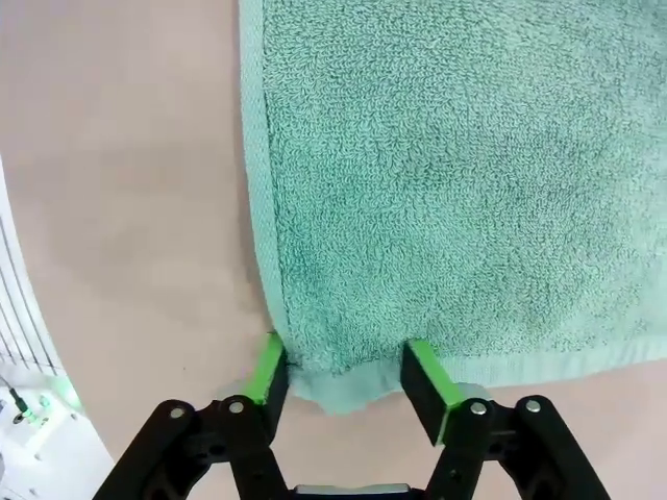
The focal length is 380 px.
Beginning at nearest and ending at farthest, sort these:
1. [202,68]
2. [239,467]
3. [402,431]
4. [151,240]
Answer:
[239,467]
[202,68]
[151,240]
[402,431]

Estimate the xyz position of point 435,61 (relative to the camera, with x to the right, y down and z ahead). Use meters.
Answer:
(0.032, -0.062, 0.105)

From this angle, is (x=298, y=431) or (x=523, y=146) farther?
(x=298, y=431)

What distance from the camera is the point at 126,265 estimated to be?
0.137 m

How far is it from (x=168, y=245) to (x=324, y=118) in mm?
74

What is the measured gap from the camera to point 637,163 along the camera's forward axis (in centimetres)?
11.2

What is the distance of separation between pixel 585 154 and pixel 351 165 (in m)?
0.086

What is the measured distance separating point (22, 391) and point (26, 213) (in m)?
0.378

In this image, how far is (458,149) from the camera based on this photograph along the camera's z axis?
0.379 feet

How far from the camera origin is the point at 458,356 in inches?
5.84

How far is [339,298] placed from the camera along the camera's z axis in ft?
0.455

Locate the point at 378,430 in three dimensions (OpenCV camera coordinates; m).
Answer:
(0.021, 0.083, 0.168)

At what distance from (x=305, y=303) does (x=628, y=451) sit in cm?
26.0

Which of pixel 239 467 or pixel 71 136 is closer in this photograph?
pixel 239 467

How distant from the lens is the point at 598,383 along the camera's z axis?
6.16 inches

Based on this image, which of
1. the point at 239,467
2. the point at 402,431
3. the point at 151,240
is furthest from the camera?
the point at 402,431

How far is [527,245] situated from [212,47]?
13.0cm

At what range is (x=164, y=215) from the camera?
0.128 m

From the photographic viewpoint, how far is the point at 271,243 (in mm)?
131

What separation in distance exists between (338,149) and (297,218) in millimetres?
27

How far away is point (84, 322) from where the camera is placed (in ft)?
0.492

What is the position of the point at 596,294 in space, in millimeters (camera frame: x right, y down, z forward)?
(113, 15, 135)

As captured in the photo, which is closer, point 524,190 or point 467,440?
point 467,440
